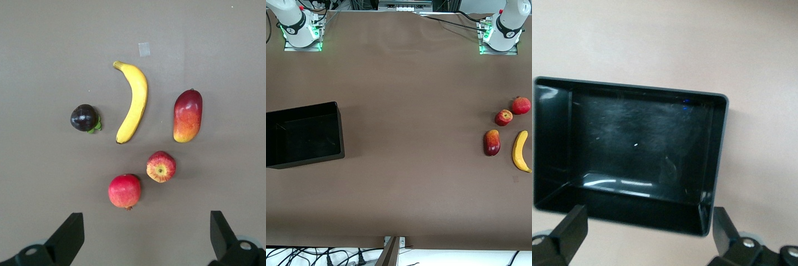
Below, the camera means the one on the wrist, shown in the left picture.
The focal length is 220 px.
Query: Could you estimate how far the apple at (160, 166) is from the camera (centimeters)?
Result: 48 centimeters
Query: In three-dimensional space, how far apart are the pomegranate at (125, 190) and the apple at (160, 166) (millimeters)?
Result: 99 millimeters
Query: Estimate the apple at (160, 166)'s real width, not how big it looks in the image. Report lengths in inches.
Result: 3 inches
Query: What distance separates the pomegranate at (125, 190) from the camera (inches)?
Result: 19 inches
